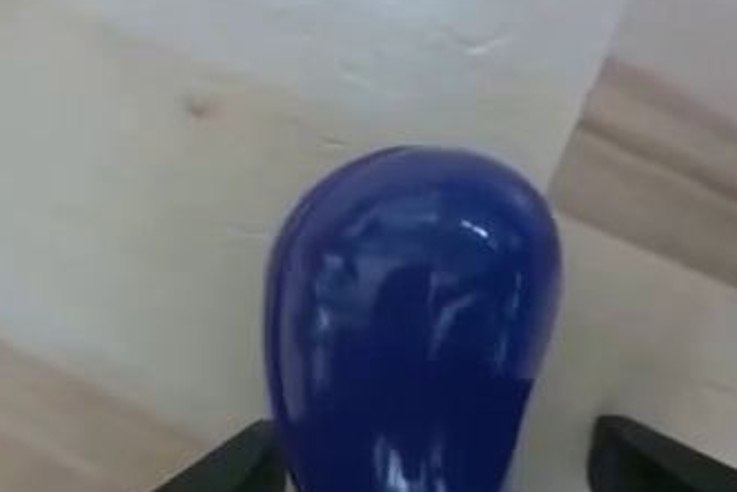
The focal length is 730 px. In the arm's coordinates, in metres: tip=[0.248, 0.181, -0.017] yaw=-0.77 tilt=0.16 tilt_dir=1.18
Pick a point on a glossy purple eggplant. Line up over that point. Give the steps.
Glossy purple eggplant: pixel (410, 279)
Spot straight below the gripper: (442, 443)
Gap right in the picture ≈ -0.005 m
Gap up in the picture ≈ 0.028 m
Picture right, in the arm's axes = (cos(yaw), sin(yaw)) = (cos(-0.77), sin(-0.77)) = (0.718, -0.696)
Picture up, in the arm's axes = (-sin(yaw), cos(yaw)) = (0.696, 0.718)
Move = gap right · picture right + gap up · picture up = -0.005 · (0.718, -0.696) + 0.028 · (0.696, 0.718) = (0.016, 0.024) m
Target = tip + move = (0.248, 0.181) + (0.016, 0.024) = (0.264, 0.205) m
Length of the move = √(0.016² + 0.024²) = 0.029 m
Lined up before the move (within 0.02 m)? 0.029 ≥ 0.02, so no
